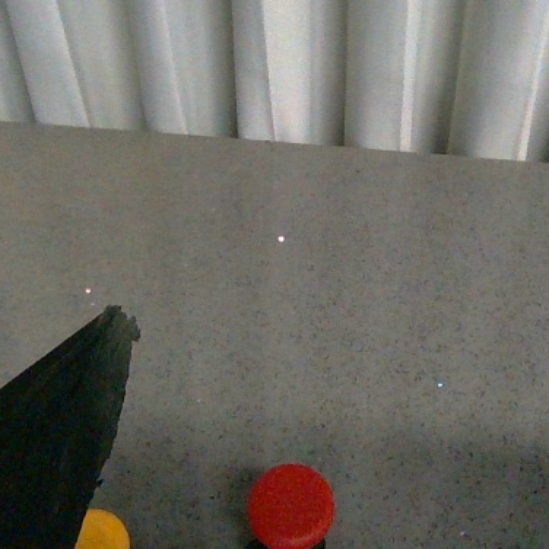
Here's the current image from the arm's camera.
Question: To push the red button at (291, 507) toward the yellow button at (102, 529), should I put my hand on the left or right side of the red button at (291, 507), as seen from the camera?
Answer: right

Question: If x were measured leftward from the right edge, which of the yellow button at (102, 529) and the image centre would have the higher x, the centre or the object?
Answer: the object

